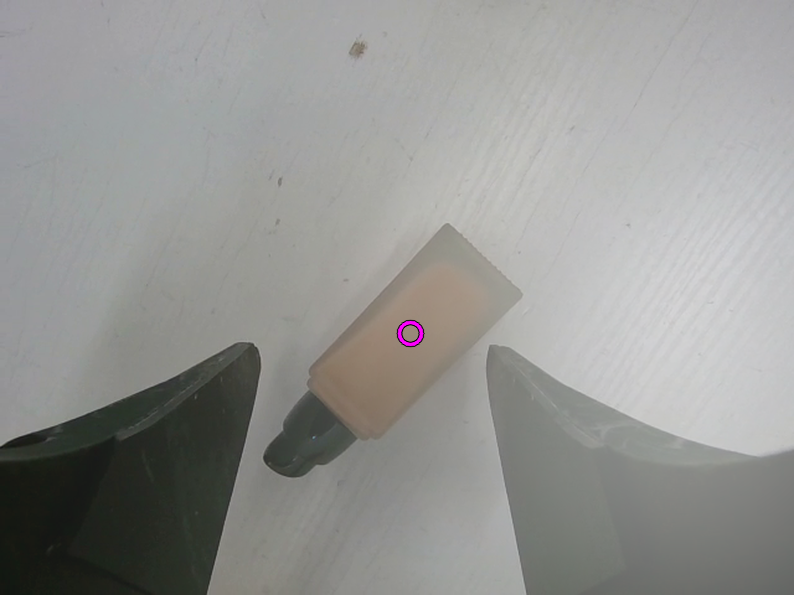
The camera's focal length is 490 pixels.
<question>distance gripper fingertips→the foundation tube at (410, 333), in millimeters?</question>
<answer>14 millimeters</answer>
